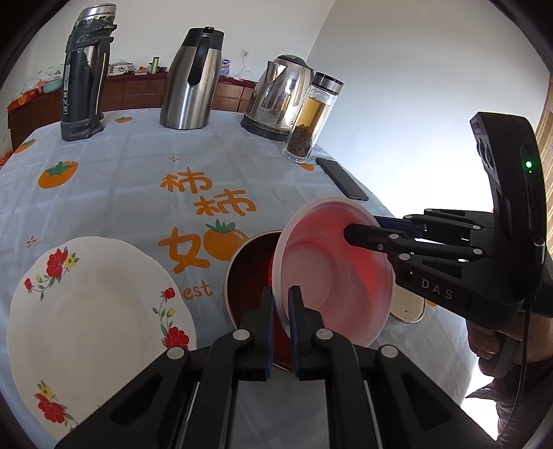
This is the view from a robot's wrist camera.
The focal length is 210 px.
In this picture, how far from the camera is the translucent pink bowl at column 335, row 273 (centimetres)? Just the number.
18.1

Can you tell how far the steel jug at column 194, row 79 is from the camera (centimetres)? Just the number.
31.6

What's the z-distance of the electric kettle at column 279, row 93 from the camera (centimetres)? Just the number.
46.4

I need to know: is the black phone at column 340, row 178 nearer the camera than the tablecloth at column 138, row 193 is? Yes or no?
no

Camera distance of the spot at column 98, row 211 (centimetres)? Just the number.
19.4

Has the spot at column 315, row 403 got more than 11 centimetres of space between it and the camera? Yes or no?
yes

